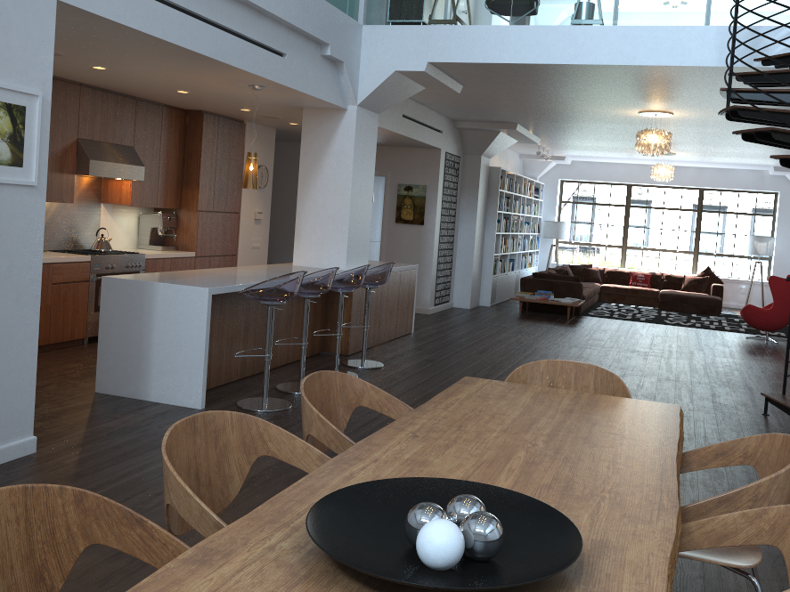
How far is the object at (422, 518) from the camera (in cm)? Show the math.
Edge pixels: (408, 538), (442, 507)
True size: about 10.0 cm
Apparent size = sqrt((442 - 408)^2 + (538 - 507)^2) = 46 px
Focal length: about 790 px
Distance = focal length * true size / apparent size = 790 * 10.0 / 46 = 171.7 cm
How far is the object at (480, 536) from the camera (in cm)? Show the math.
Edge pixels: (482, 511), (482, 561)
True size: about 10.6 cm
Apparent size = 561 - 511 = 50 px
Distance = focal length * true size / apparent size = 790 * 10.6 / 50 = 167.5 cm
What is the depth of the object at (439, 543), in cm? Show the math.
Edge pixels: (439, 517), (439, 570)
True size: about 10.9 cm
Apparent size = 570 - 517 = 53 px
Distance = focal length * true size / apparent size = 790 * 10.9 / 53 = 162.5 cm
